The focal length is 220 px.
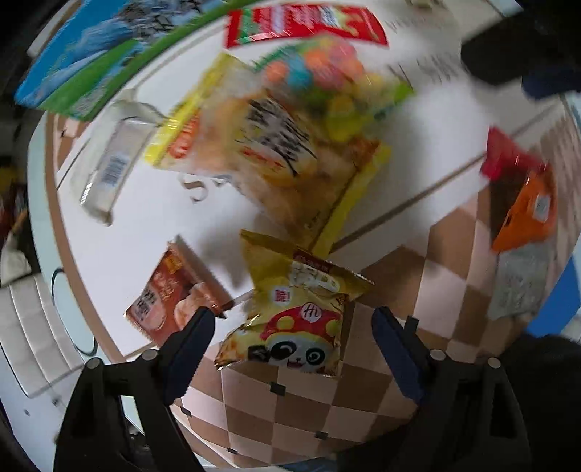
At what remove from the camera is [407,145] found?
0.153 metres

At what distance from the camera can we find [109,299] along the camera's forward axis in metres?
0.190

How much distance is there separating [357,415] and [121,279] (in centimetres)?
29.6

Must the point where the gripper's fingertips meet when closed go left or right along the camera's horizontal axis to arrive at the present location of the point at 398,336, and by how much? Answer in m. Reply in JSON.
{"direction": "right", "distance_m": 0.048}

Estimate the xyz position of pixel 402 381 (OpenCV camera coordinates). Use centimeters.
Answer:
(4.6, 5.6, 7.0)

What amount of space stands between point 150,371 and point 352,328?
153 mm

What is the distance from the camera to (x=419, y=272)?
163mm

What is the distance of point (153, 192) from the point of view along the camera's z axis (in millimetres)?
171

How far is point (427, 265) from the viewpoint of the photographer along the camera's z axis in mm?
162

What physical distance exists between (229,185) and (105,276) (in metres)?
0.186

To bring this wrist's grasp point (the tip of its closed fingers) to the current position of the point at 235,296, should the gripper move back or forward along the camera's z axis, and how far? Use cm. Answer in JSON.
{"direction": "forward", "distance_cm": 4.6}

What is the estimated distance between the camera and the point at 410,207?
0.159 m

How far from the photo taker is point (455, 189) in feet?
0.501

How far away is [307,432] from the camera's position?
0.189 m

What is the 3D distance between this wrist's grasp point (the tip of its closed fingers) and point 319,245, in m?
0.048

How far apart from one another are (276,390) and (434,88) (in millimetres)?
338

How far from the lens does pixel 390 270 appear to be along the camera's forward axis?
165 millimetres

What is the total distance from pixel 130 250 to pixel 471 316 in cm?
35.6

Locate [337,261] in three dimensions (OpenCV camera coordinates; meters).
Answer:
(0.037, 0.012, 0.167)

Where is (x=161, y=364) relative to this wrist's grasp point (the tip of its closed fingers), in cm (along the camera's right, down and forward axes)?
(-4.8, 1.0, -6.6)

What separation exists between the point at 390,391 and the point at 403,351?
6.28 inches

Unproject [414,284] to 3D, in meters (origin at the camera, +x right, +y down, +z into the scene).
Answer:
(0.106, 0.033, 0.165)
